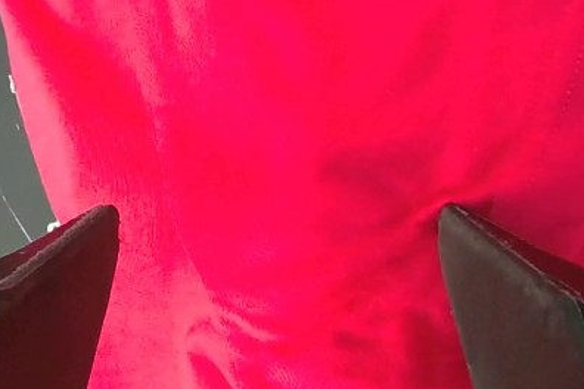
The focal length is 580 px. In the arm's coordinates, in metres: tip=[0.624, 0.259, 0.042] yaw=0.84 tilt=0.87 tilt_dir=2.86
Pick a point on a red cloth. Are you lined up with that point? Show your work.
Red cloth: pixel (311, 15)
Spot straight below the gripper: (284, 214)
Error right in the picture ~ 0.007 m
Error up in the picture ~ 0.052 m
Picture right, in the arm's axes = (cos(yaw), sin(yaw)) = (cos(0.84), sin(0.84)) = (0.667, 0.745)
Picture up, in the arm's axes = (-sin(yaw), cos(yaw)) = (-0.745, 0.667)
Move = error right * picture right + error up * picture up = 0.007 * (0.667, 0.745) + 0.052 * (-0.745, 0.667) = (-0.034, 0.040) m
Goal = tip + move = (0.624, 0.259) + (-0.034, 0.040) = (0.590, 0.299) m
Distance to move = sqrt((-0.034)**2 + 0.040**2) = 0.052 m
Lined up (within 0.02 m)? 0.052 >= 0.02, so no
